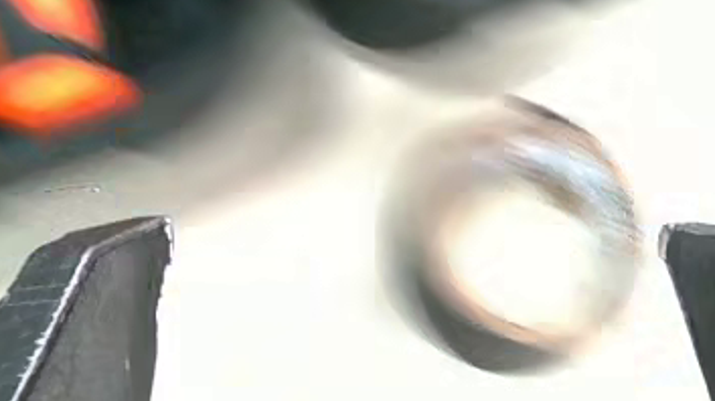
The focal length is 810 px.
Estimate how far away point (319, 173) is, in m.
0.170
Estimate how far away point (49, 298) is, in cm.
6.9
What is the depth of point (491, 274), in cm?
16.5
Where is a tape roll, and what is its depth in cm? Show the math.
Position in the image: (525, 144)
Edge pixels: (435, 140), (594, 332)
Span in pixels = sqrt((594 - 435)**2 + (332 - 140)**2) = 249 px
Real span ~ 5.3 cm
Distance = focal length * real span / span in pixels = 810 * 5.3 / 249 = 17.2 cm
